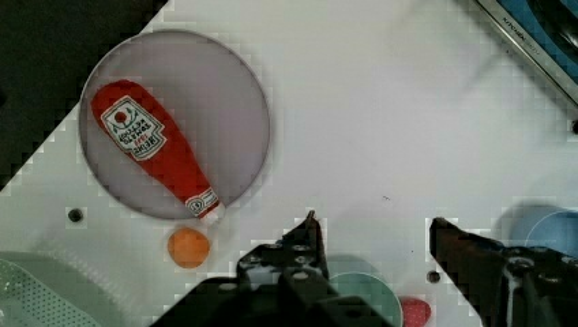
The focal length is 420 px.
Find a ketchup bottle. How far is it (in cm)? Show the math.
Position in the image: (153, 145)
Edge pixels: (143, 170), (181, 132)
Size in pixels = √((181 − 143)² + (170 − 132)²) = 54 px
Physical size ≈ 6.4 cm
Distance from the camera = focal length × physical size / size in pixels = 420 × 6.4 / 54 = 49.8 cm
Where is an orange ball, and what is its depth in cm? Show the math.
Position in the image: (188, 247)
Edge pixels: (174, 233), (203, 262)
Size in pixels = √((203 − 174)² + (262 − 233)²) = 41 px
Physical size ≈ 5.3 cm
Distance from the camera = focal length × physical size / size in pixels = 420 × 5.3 / 41 = 54.3 cm
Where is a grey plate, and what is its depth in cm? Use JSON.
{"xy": [225, 108], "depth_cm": 54.1}
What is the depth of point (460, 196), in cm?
57.0
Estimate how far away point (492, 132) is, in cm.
57.3
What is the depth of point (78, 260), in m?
0.553
